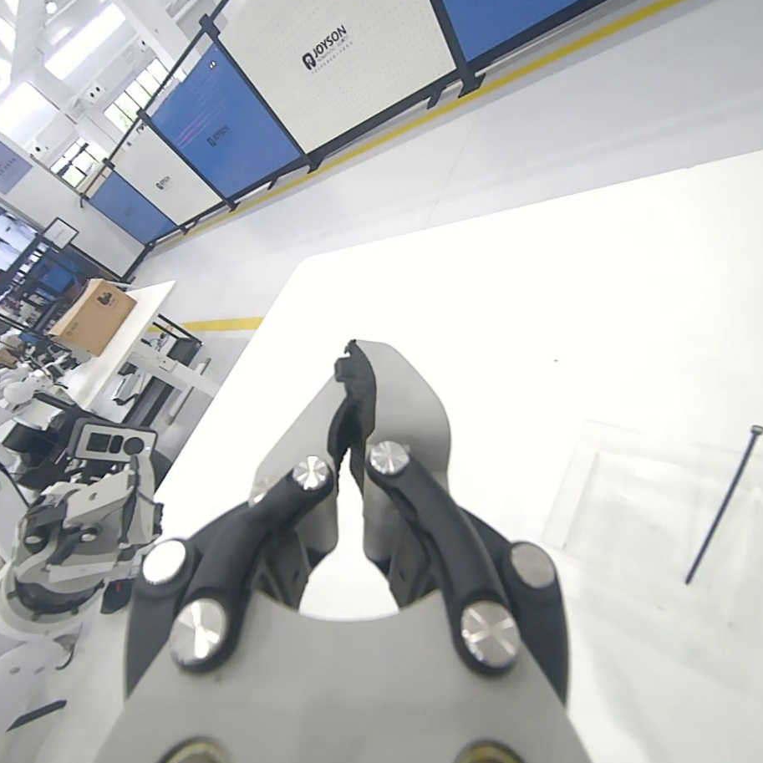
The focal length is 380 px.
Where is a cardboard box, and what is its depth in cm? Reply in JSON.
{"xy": [102, 307], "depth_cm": 165.2}
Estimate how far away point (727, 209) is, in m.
0.321
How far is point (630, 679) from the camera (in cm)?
21.8
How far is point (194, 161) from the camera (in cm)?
340.2
